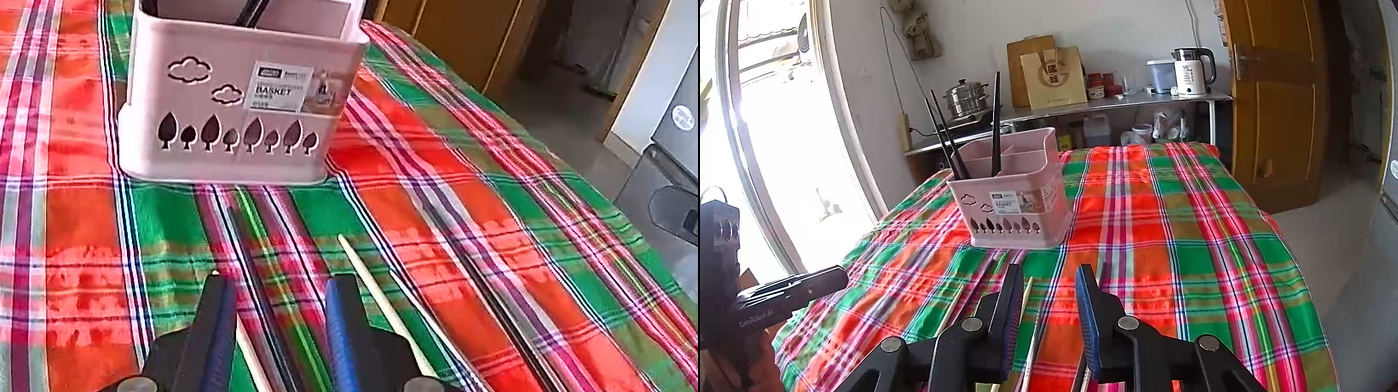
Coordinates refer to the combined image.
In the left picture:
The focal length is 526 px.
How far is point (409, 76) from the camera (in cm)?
60.9
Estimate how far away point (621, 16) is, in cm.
339.0
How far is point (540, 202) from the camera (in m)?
0.43
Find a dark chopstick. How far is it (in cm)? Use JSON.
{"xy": [276, 338], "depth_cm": 25.0}
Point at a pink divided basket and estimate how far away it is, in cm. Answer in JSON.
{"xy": [246, 87], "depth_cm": 31.8}
